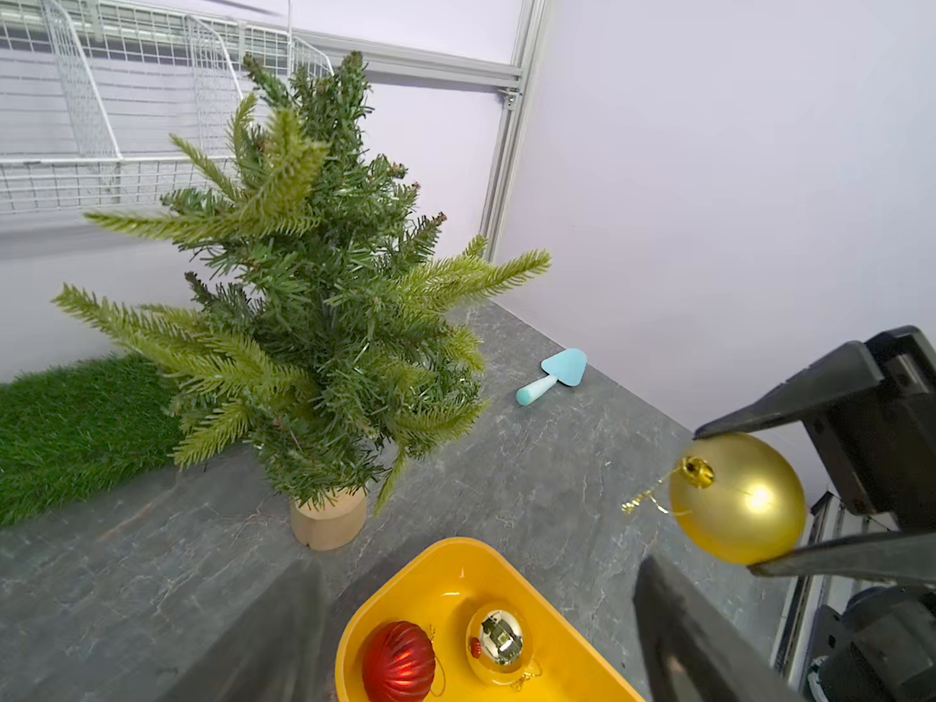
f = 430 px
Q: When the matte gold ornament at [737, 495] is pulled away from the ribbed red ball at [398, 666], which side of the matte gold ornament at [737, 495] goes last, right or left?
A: Left.
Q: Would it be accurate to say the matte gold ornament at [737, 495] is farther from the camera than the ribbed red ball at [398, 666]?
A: No.
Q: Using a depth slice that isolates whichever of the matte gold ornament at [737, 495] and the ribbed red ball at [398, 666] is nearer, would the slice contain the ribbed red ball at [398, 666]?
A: No.
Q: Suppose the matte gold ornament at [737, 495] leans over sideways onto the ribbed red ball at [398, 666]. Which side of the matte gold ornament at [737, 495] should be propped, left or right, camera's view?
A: Left.
